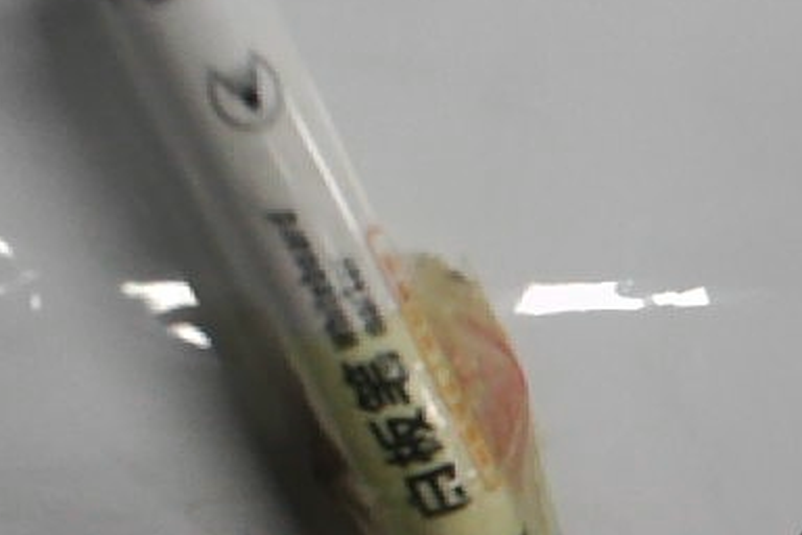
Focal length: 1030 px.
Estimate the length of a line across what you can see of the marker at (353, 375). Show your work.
Real size ≈ 1.6 cm
Opposite edges: (308, 397), (434, 336)
Size in the image = sqrt((434 - 308)^2 + (397 - 336)^2) = 140 px
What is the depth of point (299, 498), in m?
0.136
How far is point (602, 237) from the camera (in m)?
0.154
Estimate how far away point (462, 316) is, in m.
0.130
